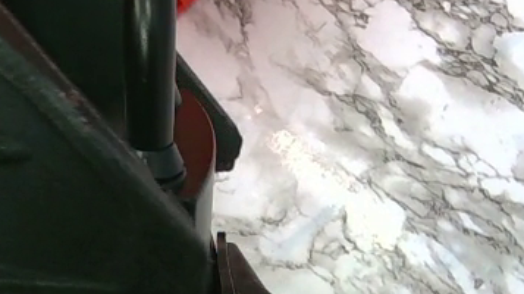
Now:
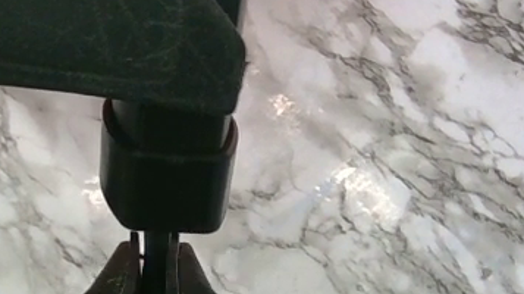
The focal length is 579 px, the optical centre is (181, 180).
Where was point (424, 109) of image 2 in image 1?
[413, 138]
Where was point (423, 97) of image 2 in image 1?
[411, 127]
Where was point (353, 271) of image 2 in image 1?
[357, 287]
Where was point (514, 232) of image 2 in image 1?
[501, 245]
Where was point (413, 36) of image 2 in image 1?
[399, 73]
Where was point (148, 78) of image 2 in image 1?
moved
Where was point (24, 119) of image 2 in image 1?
hidden
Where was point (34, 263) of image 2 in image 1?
out of view
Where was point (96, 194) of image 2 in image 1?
hidden
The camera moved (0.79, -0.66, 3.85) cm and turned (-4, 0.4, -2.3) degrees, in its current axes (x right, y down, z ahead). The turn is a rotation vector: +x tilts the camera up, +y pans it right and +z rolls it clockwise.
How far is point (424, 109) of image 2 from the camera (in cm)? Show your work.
Same point in image 1: (413, 138)
Lens distortion: small
Corrected for the turn = (413, 138) rotated by (4, -0.4, 2.3) degrees = (412, 107)
Shift in x = 412 - 424 = -12 px
Pixels from centre = 412 - 181 = 231 px
Depth = (focal length * move right - pixels from centre * move ahead) / shift = (579 * 0.79 - 231 * 3.85) / (-12) = (457.41 - 889.35) / (-12) = -431.94 / (-12) = 36.0 cm
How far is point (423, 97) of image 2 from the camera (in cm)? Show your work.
Same point in image 1: (411, 127)
Lens distortion: small
Corrected for the turn = (411, 127) rotated by (4, -0.4, 2.3) degrees = (411, 95)
Shift in x = 411 - 423 = -12 px
Pixels from centre = 411 - 181 = 230 px
Depth = (focal length * move right - pixels from centre * move ahead) / shift = (579 * 0.79 - 230 * 3.85) / (-12) = (457.41 - 885.5) / (-12) = -428.09 / (-12) = 35.7 cm
